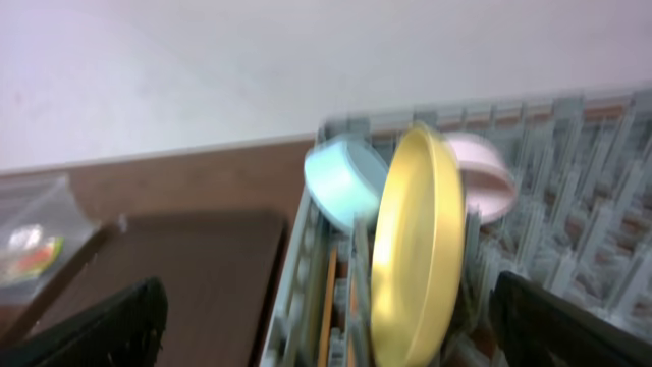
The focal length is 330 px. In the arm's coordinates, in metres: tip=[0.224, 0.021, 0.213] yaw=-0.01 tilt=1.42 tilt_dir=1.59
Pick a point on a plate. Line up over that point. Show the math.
Plate: pixel (413, 245)
Where the gripper would land: below the picture
Offset right in the picture: about 0.053 m
Offset up in the picture: about 0.155 m
Picture right, in the arm's axes = (cos(yaw), sin(yaw)) = (cos(-0.01), sin(-0.01)) = (1.000, -0.010)
Picture up, in the arm's axes = (-sin(yaw), cos(yaw)) = (0.010, 1.000)
Move = offset right * picture right + offset up * picture up = 0.053 * (1.000, -0.010) + 0.155 * (0.010, 1.000) = (0.055, 0.154) m
Target = tip + move = (0.224, 0.021) + (0.055, 0.154) = (0.279, 0.175) m
Length of the move = sqrt(0.055^2 + 0.154^2) = 0.164 m
Lined up to begin with (within 0.02 m)? 0.164 >= 0.02, so no
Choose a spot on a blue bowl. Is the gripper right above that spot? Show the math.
Blue bowl: pixel (341, 177)
Where the gripper would land: below the picture
Offset right in the picture: about -0.002 m
Offset up in the picture: about 0.228 m
Picture right, in the arm's axes = (cos(yaw), sin(yaw)) = (cos(-0.01), sin(-0.01)) = (1.000, -0.010)
Picture up, in the arm's axes = (-sin(yaw), cos(yaw)) = (0.010, 1.000)
Move = offset right * picture right + offset up * picture up = -0.002 * (1.000, -0.010) + 0.228 * (0.010, 1.000) = (0.000, 0.228) m
Target = tip + move = (0.224, 0.021) + (0.000, 0.228) = (0.224, 0.249) m
Length of the move = sqrt(0.000^2 + 0.228^2) = 0.228 m
Lined up (within 0.02 m)? 0.228 >= 0.02, so no
